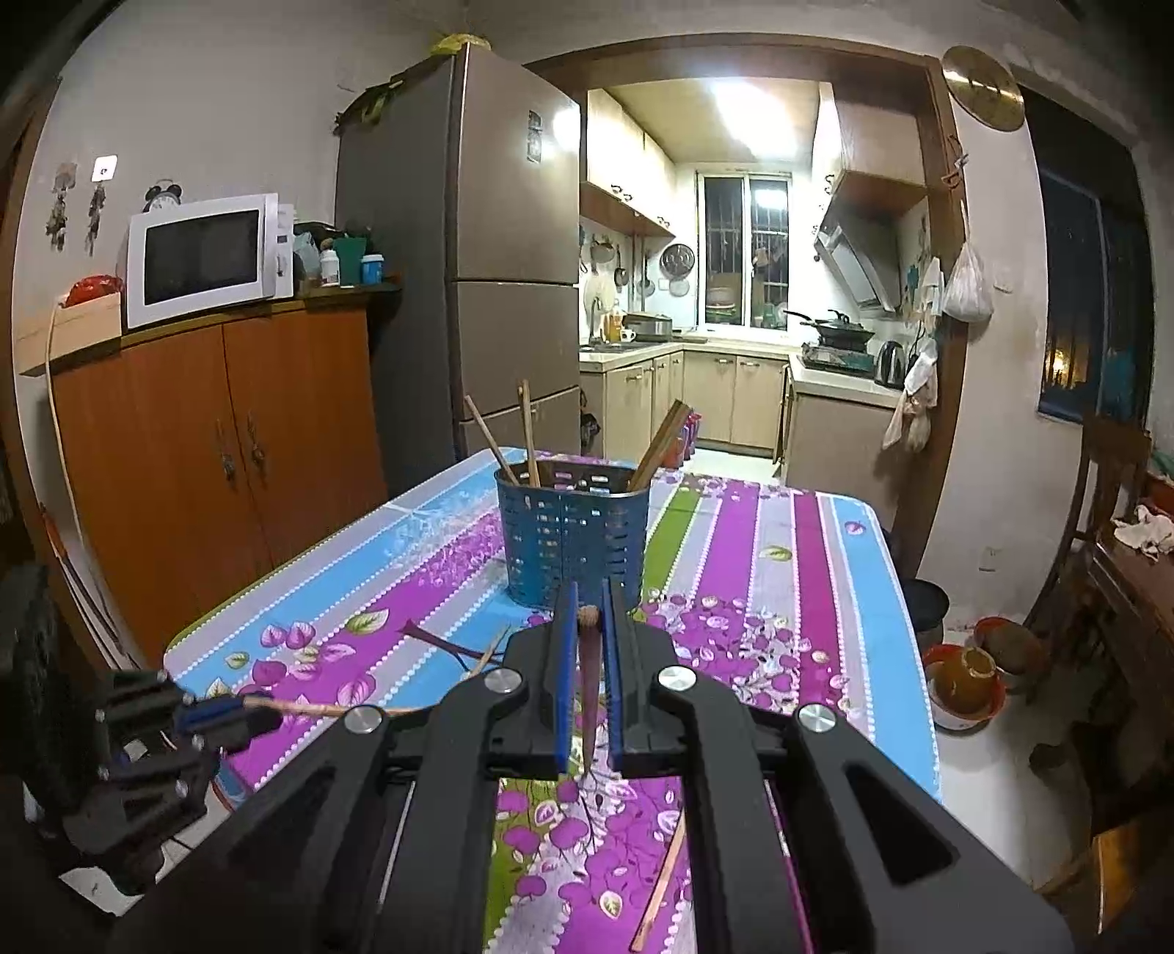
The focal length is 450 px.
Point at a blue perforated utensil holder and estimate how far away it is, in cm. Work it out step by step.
Position in the image: (580, 528)
Edges: (503, 534), (645, 534)
Size in pixels = 645 - 503 = 142 px
Real size ≈ 14.0 cm
Distance from the camera = focal length * real size / size in pixels = 450 * 14.0 / 142 = 44.4 cm
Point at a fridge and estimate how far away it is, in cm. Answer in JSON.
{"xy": [462, 183], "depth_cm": 86.8}
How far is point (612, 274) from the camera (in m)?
3.068
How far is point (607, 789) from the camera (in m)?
0.267
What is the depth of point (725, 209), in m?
3.074
